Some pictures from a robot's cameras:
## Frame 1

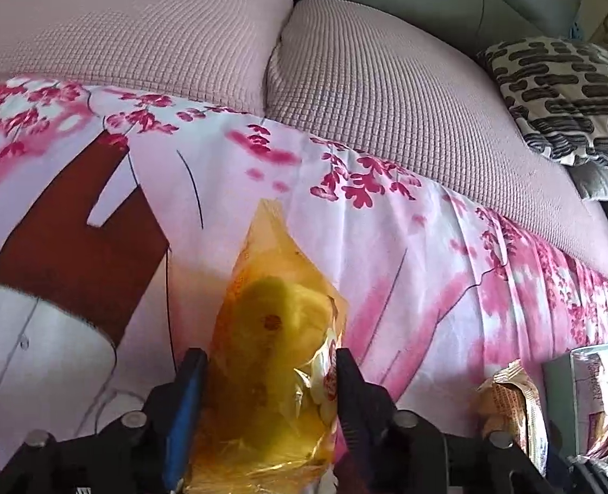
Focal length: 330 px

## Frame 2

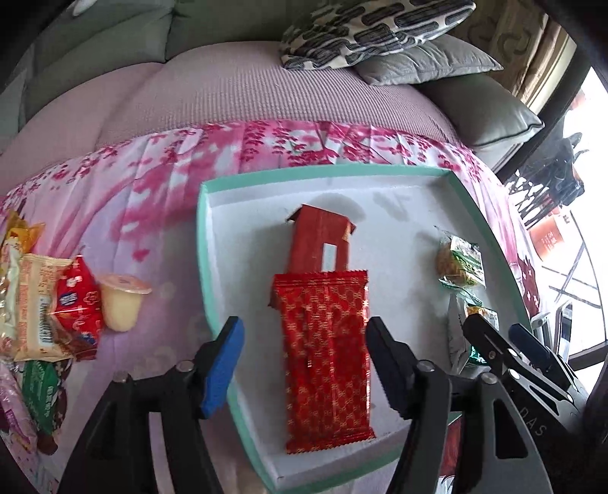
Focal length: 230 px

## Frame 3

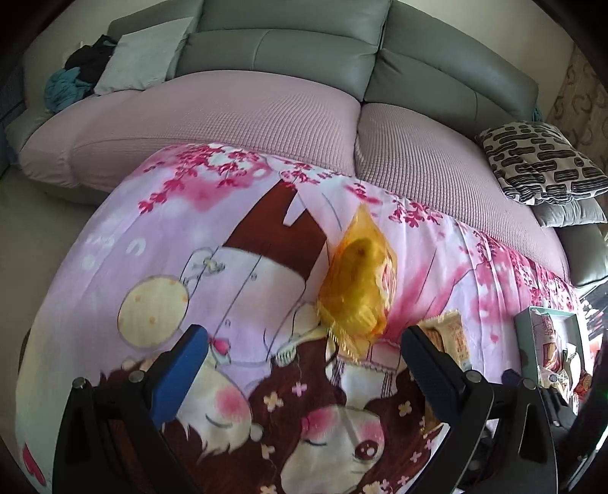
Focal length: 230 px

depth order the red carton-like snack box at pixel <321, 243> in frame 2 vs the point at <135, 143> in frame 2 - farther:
the point at <135, 143> in frame 2
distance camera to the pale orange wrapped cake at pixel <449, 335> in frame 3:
15.7 centimetres
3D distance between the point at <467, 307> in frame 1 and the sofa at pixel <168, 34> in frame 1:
37.2 centimetres
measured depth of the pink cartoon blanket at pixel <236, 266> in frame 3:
18.8 centimetres
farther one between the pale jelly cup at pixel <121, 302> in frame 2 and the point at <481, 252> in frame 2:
the point at <481, 252> in frame 2
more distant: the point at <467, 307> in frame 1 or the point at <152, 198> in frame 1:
the point at <467, 307> in frame 1
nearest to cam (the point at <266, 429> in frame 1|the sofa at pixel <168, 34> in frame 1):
the point at <266, 429> in frame 1
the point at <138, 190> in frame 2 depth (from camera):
18.8 centimetres
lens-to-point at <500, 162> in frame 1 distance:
34.7 centimetres
